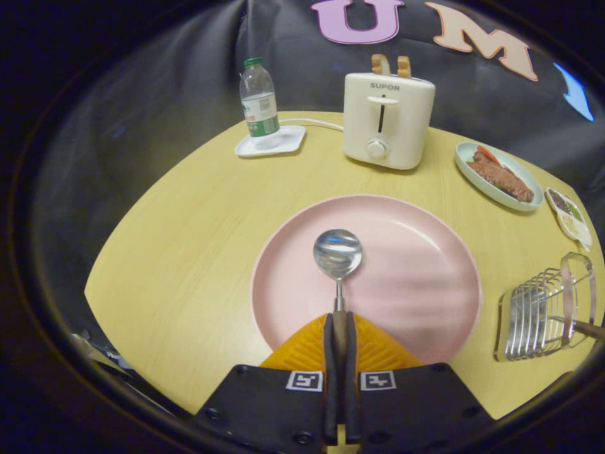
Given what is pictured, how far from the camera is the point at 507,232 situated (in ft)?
0.58

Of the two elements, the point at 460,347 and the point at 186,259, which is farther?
the point at 186,259

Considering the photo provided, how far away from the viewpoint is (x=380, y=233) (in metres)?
0.21

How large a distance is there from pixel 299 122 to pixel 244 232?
15.05 inches

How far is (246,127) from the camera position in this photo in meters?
0.51

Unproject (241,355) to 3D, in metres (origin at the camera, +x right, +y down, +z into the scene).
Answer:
(-0.066, 0.135, 0.153)

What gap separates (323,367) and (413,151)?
298mm

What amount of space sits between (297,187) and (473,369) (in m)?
0.34

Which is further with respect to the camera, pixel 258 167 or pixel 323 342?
pixel 258 167

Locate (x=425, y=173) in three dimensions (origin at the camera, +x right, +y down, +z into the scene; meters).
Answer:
(0.190, -0.103, 0.277)

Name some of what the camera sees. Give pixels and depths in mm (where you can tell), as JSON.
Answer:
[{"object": "brown handle", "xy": [588, 328]}, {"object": "table", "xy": [188, 252], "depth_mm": 247}, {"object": "wire cutlery holder", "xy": [534, 314]}, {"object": "pink plate", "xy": [414, 244], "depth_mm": 190}, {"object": "spoon", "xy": [338, 253], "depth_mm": 190}]

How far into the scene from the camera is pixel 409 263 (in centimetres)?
17.9

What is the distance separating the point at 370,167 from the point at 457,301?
251mm

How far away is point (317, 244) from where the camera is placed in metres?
0.20

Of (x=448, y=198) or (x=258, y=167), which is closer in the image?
(x=448, y=198)

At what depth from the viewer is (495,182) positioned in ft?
0.67

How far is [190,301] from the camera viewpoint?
7.83 inches

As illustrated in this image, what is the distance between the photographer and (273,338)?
144mm
